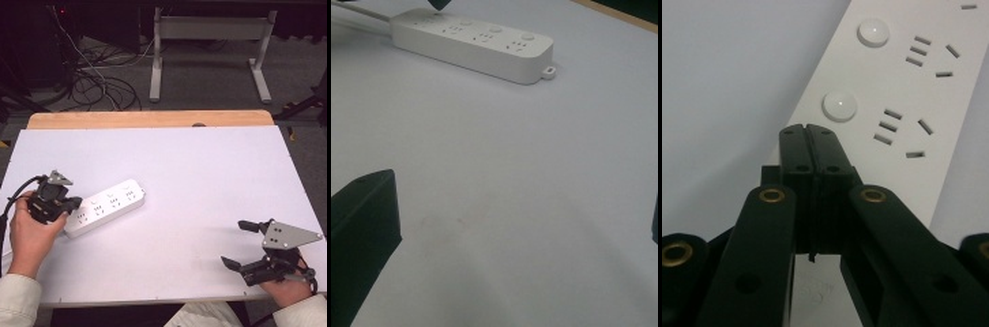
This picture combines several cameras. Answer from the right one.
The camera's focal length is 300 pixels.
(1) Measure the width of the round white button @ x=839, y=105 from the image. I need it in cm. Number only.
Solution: 1.5
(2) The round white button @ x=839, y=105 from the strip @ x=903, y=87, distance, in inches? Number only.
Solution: 1.2
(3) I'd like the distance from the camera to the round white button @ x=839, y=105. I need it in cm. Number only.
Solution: 12.7
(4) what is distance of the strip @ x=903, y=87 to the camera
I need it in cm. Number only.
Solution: 13.1
